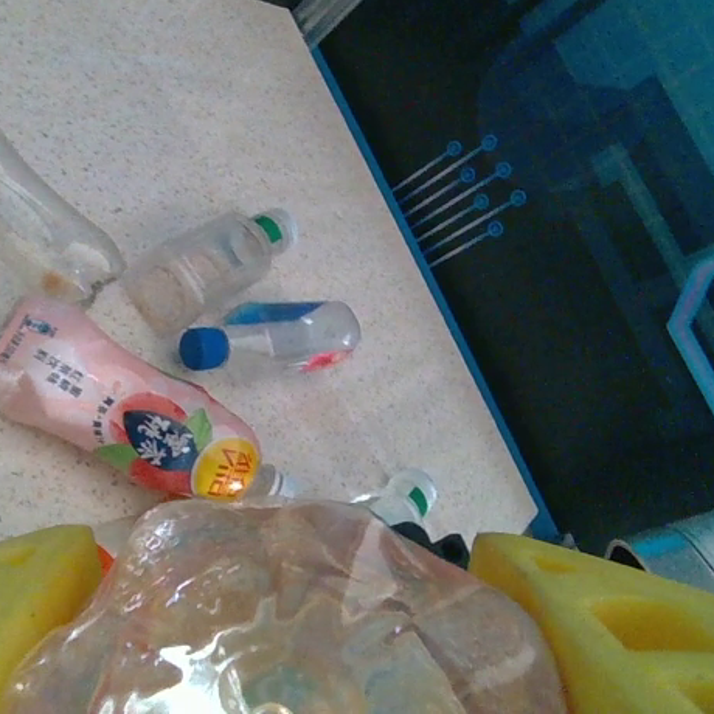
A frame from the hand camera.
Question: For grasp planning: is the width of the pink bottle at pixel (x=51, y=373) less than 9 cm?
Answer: yes

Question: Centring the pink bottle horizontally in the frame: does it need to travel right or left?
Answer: right

